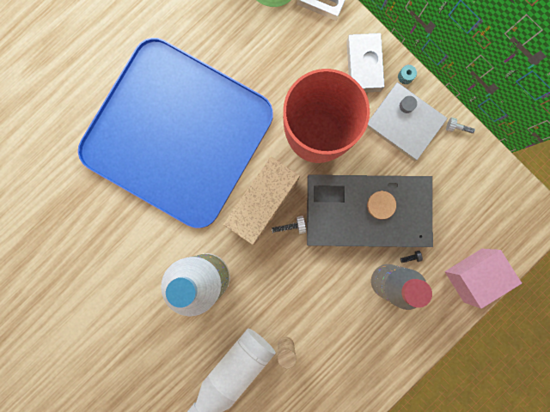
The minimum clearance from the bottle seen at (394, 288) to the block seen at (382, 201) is 1 inch.
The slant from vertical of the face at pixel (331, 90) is 3°.
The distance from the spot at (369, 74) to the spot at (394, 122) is 3 inches.
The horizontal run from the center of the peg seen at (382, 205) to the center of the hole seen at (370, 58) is 8 inches.
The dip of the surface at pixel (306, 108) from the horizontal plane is 81°.
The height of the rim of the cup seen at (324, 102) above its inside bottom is 6 inches.
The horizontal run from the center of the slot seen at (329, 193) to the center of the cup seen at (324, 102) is 3 inches.
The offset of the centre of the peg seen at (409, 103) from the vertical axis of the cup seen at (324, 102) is 5 inches.
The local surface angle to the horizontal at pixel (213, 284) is 63°.
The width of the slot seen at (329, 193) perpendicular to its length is 1 inch.
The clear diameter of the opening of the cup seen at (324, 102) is 4 inches.
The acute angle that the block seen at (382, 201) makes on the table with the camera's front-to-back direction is 86°.
